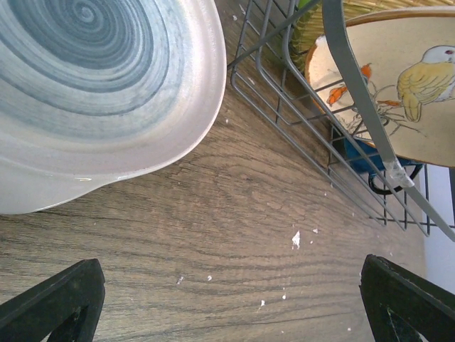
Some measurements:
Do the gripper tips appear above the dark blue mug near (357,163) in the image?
no
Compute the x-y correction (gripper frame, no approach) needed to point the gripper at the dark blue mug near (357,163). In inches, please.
6.5 in right, 2.7 in down
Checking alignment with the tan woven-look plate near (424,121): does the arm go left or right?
right
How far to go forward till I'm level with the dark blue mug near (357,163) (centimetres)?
26.1 cm
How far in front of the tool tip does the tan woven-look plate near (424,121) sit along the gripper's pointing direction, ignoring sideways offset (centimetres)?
18.4 cm
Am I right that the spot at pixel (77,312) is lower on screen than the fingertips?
yes
